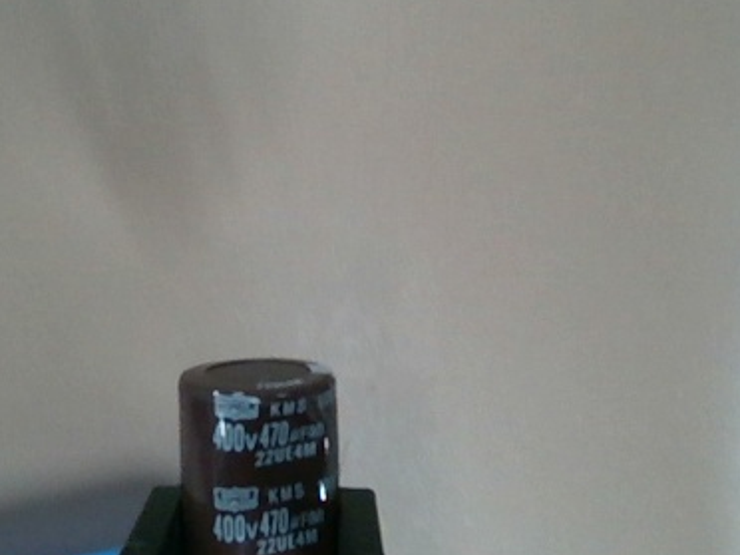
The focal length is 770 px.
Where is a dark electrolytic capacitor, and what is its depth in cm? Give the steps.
Pixel: (255, 418)
Endpoints: (185, 540), (334, 536)
Size in the image = √((334 - 185)² + (540 - 536)²) = 149 px
Actual size ≈ 2.8 cm
Distance = focal length × actual size / size in the image = 770 × 2.8 / 149 = 14.5 cm
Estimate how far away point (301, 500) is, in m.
0.141
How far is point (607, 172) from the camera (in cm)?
29.0
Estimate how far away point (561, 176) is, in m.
0.289
